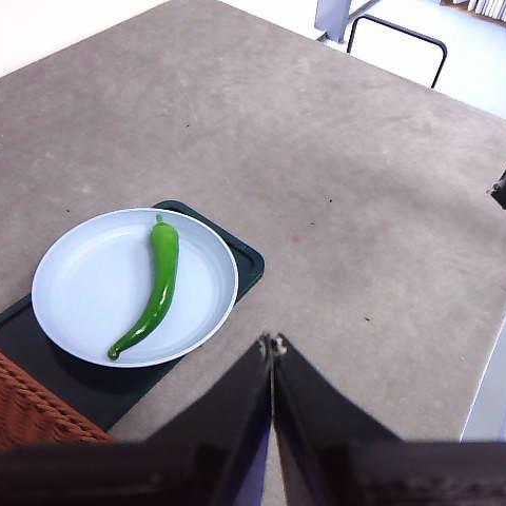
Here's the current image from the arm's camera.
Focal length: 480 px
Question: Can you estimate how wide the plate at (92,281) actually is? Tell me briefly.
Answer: The true width of the plate at (92,281) is 8.0 inches.

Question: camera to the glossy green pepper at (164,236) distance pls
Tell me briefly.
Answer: The glossy green pepper at (164,236) sits 21.1 inches from the camera.

